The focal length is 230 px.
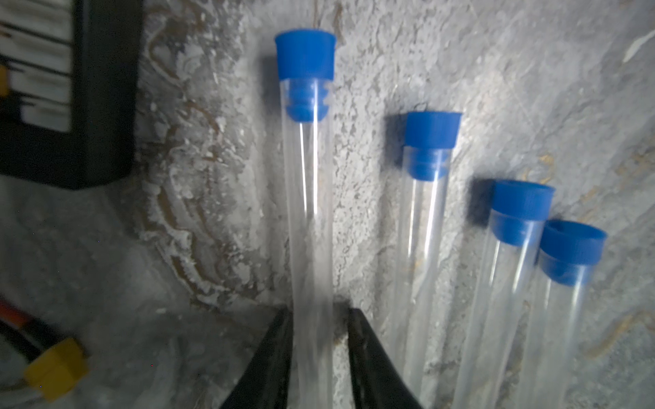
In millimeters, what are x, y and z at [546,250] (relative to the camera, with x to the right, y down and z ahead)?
(86, 21, 89)

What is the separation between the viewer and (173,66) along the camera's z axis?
2.86 inches

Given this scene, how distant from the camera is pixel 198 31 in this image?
71 mm

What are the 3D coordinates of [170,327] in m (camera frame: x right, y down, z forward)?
(-0.063, 0.052, 0.094)

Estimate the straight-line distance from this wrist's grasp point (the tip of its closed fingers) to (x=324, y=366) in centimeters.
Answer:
1.7

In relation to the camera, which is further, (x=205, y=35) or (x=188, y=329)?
(x=188, y=329)

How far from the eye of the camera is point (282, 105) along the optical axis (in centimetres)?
7.1

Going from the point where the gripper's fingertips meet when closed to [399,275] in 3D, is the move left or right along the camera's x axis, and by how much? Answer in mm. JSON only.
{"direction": "right", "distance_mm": 31}

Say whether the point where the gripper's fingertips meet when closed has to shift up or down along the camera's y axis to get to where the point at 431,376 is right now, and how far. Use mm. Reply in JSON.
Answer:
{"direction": "down", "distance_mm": 30}

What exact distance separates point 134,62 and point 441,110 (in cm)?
10.0

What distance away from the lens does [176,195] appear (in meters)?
0.082

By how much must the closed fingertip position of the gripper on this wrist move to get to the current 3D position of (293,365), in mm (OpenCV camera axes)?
(-13, 19, 4)

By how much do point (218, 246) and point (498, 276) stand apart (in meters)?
0.115

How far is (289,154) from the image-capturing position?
2.93 inches

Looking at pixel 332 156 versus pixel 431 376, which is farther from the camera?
pixel 431 376

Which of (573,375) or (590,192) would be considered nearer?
(590,192)

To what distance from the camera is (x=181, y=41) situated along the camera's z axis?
0.233ft

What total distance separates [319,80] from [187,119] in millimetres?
46

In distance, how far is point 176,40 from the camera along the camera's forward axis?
71 mm

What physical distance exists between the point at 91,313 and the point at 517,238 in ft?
0.533

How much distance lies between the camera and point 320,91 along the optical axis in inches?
2.66

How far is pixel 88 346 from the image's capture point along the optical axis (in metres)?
0.094

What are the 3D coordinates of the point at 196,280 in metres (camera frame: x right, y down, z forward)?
(-0.050, 0.032, 0.090)

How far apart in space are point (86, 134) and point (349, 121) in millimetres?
76

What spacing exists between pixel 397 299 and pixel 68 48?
5.00 inches
